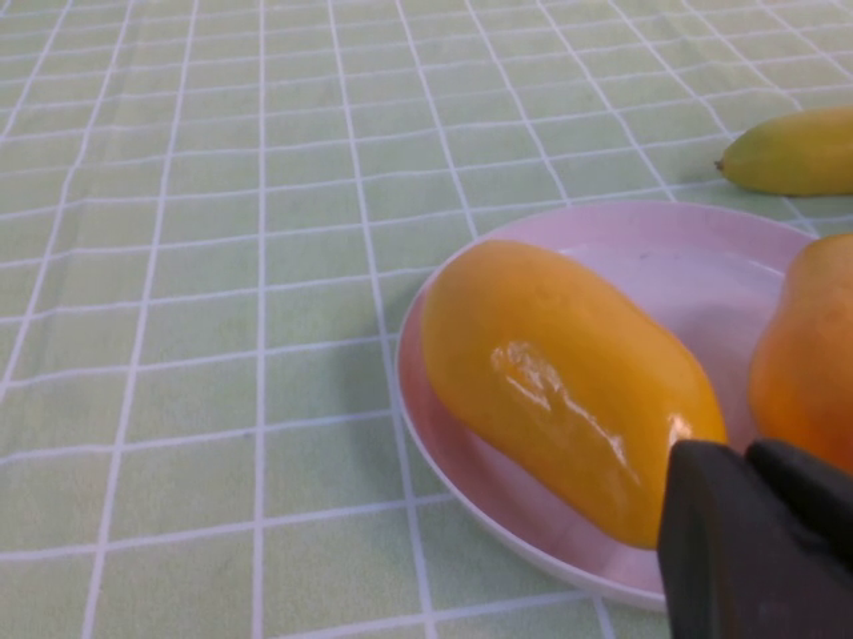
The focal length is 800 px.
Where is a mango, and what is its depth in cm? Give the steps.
Pixel: (549, 365)
Endpoints: (510, 457), (629, 300)
Size in pixels = √((629 - 510)² + (457 - 300)²) = 197 px
Physical size ≈ 6.1 cm
Depth = focal length · physical size / size in pixels = 800 · 6.1 / 197 = 24.8 cm
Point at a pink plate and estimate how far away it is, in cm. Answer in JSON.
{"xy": [703, 266], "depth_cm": 33.6}
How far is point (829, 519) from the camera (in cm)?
9.0
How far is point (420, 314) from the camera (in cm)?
30.7
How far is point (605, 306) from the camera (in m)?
0.24
